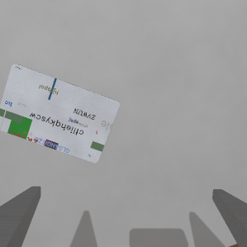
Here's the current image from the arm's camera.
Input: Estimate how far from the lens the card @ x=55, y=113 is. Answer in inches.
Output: 10
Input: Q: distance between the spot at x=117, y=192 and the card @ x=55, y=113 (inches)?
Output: 3
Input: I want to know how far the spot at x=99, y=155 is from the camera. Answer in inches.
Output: 10
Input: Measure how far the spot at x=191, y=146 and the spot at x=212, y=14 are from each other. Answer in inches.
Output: 4
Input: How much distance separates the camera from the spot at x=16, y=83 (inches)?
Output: 10
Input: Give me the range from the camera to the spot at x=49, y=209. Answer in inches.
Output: 11
